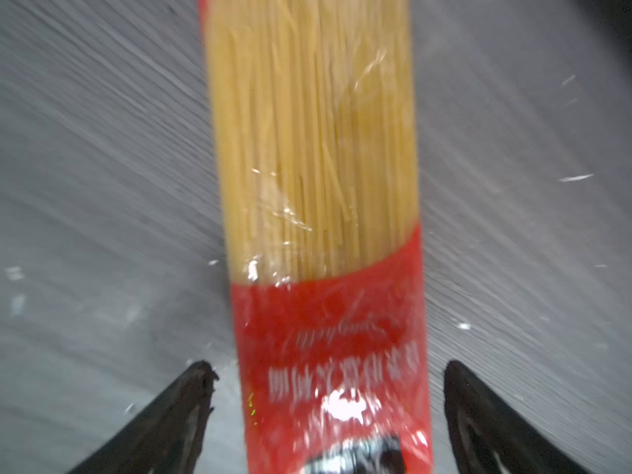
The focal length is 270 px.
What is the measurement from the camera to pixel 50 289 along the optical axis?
10.5 centimetres

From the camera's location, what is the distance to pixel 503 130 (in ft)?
0.49

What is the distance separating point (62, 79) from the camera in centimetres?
9.8

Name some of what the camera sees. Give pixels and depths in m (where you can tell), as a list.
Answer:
- red-and-clear spaghetti bag (313, 164)
- counter (78, 204): 0.104 m

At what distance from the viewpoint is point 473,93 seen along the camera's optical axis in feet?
0.47

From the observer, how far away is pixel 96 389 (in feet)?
0.37

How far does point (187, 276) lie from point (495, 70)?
190 mm

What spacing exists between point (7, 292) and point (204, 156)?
3.35 inches

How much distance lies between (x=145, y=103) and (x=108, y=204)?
4.0 centimetres

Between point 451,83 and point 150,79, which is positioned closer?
point 150,79

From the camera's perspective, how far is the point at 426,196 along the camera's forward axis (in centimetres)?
14.1

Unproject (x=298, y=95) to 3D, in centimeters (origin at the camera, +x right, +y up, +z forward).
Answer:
(-0.6, 4.5, 8.9)

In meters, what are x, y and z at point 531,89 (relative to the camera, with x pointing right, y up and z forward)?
(0.128, 0.082, 0.151)

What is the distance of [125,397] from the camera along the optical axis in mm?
116

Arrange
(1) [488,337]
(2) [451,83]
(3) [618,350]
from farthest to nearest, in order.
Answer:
(3) [618,350], (1) [488,337], (2) [451,83]

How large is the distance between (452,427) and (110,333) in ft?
0.43

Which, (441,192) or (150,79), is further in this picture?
(441,192)

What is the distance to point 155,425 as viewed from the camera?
0.255 feet
